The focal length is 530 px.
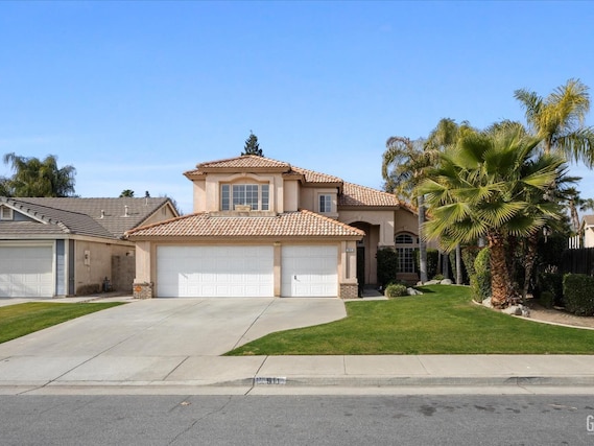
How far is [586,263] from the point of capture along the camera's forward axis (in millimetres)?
16422

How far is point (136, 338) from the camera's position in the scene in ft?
42.3

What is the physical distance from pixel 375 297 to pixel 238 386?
13.1 m

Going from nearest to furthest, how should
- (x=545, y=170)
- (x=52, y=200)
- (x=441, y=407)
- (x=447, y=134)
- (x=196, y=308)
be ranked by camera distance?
1. (x=441, y=407)
2. (x=545, y=170)
3. (x=196, y=308)
4. (x=447, y=134)
5. (x=52, y=200)

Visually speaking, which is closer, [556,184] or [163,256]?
[556,184]

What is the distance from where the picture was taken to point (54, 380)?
9439mm

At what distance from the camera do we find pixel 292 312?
1667 cm

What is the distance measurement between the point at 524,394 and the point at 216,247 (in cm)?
1486

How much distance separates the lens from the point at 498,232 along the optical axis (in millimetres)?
14696

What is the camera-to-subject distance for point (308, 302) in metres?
19.4

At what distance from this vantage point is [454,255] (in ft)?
90.9

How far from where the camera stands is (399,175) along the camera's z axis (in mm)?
26896

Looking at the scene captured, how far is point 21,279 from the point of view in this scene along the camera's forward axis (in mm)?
22387

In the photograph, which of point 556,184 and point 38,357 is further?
point 556,184

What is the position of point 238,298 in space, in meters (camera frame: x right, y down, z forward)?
(-2.30, 2.96, 20.72)

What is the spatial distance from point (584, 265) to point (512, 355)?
7923mm

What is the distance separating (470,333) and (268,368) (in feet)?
17.1

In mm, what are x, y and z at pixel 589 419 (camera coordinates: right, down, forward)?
(3751, 2519, 6784)

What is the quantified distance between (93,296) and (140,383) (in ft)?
50.6

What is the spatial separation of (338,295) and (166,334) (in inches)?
354

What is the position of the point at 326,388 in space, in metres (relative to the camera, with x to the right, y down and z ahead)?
(0.48, 2.73, 8.72)

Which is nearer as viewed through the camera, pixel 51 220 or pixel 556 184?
pixel 556 184

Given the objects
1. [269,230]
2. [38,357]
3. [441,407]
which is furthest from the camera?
[269,230]
